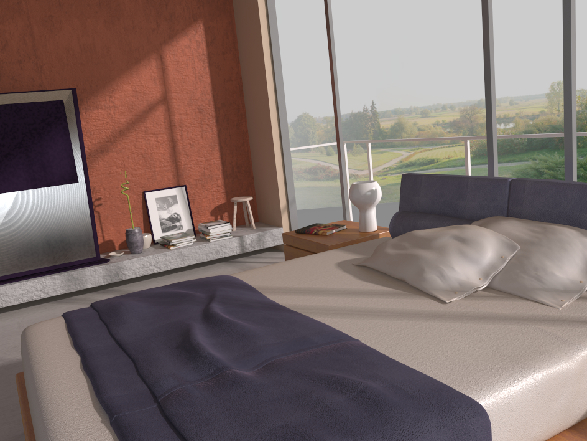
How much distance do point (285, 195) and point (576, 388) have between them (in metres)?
4.28

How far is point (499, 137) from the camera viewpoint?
14.1ft

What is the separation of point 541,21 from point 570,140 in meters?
20.1

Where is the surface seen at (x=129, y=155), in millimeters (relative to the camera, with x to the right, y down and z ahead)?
(-1657, -654, 5545)

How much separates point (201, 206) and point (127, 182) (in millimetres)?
979

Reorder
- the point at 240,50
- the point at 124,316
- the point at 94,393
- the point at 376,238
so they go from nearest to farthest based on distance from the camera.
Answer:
1. the point at 94,393
2. the point at 124,316
3. the point at 376,238
4. the point at 240,50

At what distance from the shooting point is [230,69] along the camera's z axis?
5.99 metres

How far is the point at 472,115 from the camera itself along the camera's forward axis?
2133cm

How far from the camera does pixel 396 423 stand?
1406 mm

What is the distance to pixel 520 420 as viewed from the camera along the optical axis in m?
1.61

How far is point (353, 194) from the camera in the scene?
3.73 m

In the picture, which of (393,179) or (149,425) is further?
(393,179)

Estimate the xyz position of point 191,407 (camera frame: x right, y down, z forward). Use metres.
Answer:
(-0.29, 0.53, 1.57)

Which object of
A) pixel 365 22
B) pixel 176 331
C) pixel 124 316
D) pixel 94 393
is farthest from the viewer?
pixel 365 22

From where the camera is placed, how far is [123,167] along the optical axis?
5530mm

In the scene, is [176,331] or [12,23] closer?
[176,331]

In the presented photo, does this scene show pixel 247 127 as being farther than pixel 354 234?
Yes

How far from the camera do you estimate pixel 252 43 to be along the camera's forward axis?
5.70 metres

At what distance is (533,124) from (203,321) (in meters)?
21.4

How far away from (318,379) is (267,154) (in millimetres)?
4385

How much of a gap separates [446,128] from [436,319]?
20.6m

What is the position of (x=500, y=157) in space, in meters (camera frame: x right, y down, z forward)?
(8.02, -2.42, 21.45)

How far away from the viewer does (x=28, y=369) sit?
6.90ft
